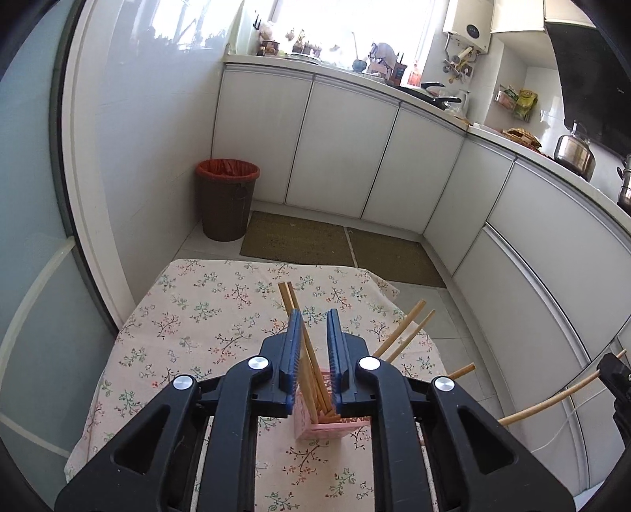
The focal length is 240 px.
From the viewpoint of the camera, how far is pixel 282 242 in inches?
42.69

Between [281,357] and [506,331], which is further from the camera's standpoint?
[506,331]

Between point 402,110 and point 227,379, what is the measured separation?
3.898ft

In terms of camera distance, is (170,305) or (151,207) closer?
(170,305)

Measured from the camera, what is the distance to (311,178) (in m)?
1.123

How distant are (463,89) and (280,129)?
1385 millimetres

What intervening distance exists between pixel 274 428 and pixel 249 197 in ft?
2.797

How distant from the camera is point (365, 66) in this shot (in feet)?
3.989

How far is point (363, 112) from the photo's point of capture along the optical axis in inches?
36.54

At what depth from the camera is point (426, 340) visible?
1.531 feet

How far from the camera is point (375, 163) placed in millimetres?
1080

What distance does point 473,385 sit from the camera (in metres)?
0.664

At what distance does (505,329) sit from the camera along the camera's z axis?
658 millimetres

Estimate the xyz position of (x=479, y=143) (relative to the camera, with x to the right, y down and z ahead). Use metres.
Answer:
(0.785, -0.549, 0.874)

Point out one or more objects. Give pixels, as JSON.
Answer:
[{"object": "pink holder", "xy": [331, 422]}]

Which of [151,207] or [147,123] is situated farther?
[151,207]

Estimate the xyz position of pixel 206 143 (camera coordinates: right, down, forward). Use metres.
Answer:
(-0.483, -0.508, 0.916)

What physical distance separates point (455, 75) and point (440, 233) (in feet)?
4.032
